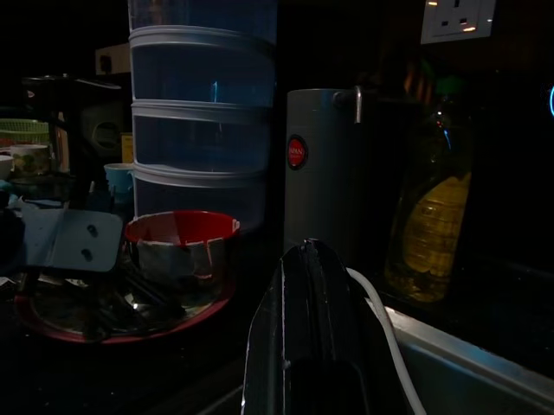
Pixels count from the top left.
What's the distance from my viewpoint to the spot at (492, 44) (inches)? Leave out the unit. 15.7
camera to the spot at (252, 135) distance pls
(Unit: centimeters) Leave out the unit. 57.5
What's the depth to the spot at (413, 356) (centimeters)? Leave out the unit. 37.9
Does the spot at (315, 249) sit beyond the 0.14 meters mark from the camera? No.
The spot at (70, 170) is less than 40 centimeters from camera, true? No.
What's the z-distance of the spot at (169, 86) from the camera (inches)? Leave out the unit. 21.5
